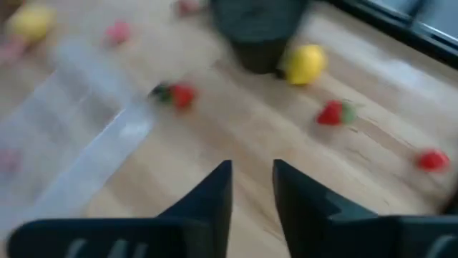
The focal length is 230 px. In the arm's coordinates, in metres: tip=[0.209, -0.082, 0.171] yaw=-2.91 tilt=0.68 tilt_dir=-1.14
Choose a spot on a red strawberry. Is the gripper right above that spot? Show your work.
Red strawberry: pixel (328, 118)
Spot straight below the gripper: (266, 189)
Offset right in the image ≈ 0.081 m
Offset up in the image ≈ 0.085 m
Image right, in the arm's axes = (cos(yaw), sin(yaw)) = (cos(-2.91), sin(-2.91)) = (-0.973, -0.230)
Image up, in the arm's axes = (-sin(yaw), cos(yaw)) = (0.230, -0.973)
Move = offset right × image right + offset up × image up = 0.081 × (-0.973, -0.230) + 0.085 × (0.230, -0.973) = (-0.059, -0.101) m
Target = tip + move = (0.209, -0.082) + (-0.059, -0.101) = (0.150, -0.183) m
Distance to move = √((-0.059)² + (-0.101)²) = 0.117 m
Lined up (within 0.02 m)? 0.117 ≥ 0.02, so no
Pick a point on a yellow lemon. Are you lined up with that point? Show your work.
Yellow lemon: pixel (305, 64)
Spot straight below the gripper: (266, 189)
Offset right in the image ≈ 0.056 m
Offset up in the image ≈ 0.148 m
Image right, in the arm's axes = (cos(yaw), sin(yaw)) = (cos(-2.91), sin(-2.91)) = (-0.973, -0.230)
Image up, in the arm's axes = (-sin(yaw), cos(yaw)) = (0.230, -0.973)
Move = offset right × image right + offset up × image up = 0.056 × (-0.973, -0.230) + 0.148 × (0.230, -0.973) = (-0.020, -0.157) m
Target = tip + move = (0.209, -0.082) + (-0.020, -0.157) = (0.189, -0.239) m
Distance to move = √((-0.020)² + (-0.157)²) = 0.158 m
Lined up (within 0.02 m)? 0.158 ≥ 0.02, so no
